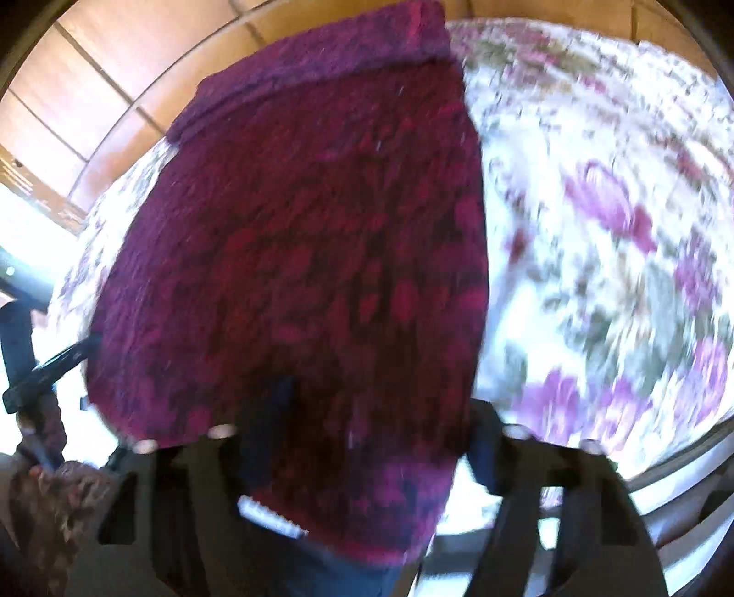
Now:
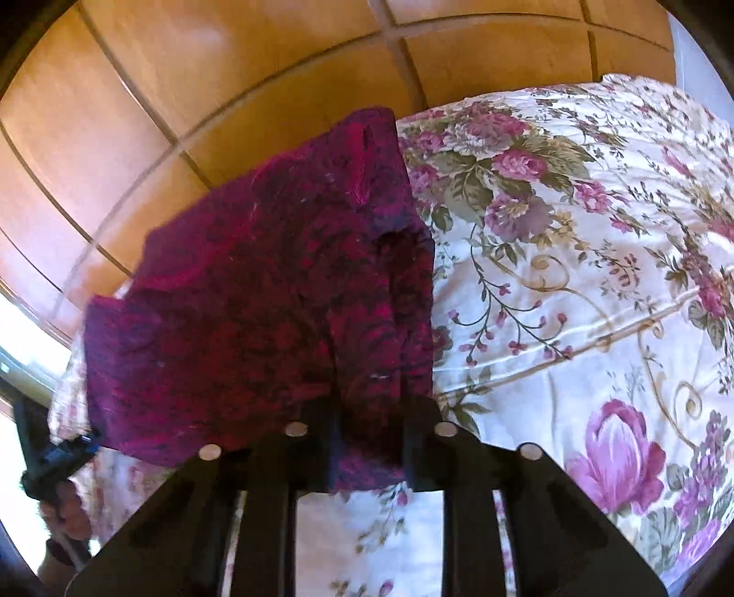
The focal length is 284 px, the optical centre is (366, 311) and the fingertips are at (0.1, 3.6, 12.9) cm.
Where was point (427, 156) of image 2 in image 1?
[466, 40]
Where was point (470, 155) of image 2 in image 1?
[500, 45]
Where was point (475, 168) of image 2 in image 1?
[502, 51]
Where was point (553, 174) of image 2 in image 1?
[564, 65]
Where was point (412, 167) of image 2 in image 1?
[454, 42]
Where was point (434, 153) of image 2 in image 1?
[472, 39]
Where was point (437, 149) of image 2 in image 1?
[475, 38]
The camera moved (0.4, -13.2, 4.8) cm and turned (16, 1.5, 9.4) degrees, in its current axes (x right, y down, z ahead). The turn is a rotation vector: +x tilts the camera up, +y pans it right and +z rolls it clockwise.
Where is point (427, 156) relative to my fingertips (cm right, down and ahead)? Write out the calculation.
In image 1: (466, 40)
Lens distortion: too large to triangulate
Depth by eye ≈ 26.9 cm
Right of the camera ≈ 6.6 cm
Down from the camera ≈ -16.7 cm
From the fingertips = (right, down, depth) - fingertips = (6.6, -16.7, 26.9) - (0.1, 3.6, 12.9) = (6.5, -20.3, 14.0) cm
Between the fingers? no
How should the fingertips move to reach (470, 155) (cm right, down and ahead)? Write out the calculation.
In image 1: (500, 45)
Lens distortion: too large to triangulate
Depth by eye ≈ 25.0 cm
Right of the camera ≈ 10.9 cm
Down from the camera ≈ -16.3 cm
From the fingertips = (right, down, depth) - fingertips = (10.9, -16.3, 25.0) - (0.1, 3.6, 12.9) = (10.8, -19.9, 12.1) cm
Between the fingers? no
